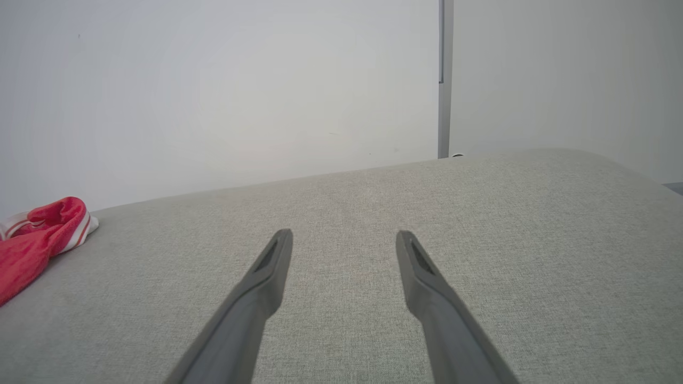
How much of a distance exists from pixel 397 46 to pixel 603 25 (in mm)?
435

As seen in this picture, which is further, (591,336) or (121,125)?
(121,125)

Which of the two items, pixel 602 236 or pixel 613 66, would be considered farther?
pixel 613 66

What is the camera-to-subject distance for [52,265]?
1.205 ft

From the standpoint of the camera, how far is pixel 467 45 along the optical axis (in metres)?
0.565

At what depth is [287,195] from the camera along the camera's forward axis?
40.9 cm

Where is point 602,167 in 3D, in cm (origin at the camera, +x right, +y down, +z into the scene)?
(36.1, -3.3, 35.0)

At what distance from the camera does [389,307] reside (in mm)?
215

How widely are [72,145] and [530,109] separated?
1.168 meters

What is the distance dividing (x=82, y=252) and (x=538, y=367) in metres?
0.555

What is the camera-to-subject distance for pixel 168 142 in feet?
2.219

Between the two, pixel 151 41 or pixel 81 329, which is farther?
pixel 151 41

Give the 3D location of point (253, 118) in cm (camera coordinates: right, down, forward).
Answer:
(-21.3, -17.8, 64.8)

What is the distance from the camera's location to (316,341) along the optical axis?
20.3 cm

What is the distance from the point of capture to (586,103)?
0.602 metres

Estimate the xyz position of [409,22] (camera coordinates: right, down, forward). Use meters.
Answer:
(0.145, -0.355, 0.549)

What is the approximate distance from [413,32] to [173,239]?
593 millimetres

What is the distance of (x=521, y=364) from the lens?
6.47 inches

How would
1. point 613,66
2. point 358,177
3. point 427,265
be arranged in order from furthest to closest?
point 613,66
point 358,177
point 427,265

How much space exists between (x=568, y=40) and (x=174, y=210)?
0.854 m

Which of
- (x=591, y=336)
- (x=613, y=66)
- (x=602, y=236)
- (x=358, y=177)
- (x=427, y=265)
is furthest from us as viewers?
(x=613, y=66)

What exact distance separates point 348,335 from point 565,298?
167 millimetres

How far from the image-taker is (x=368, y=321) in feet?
0.684
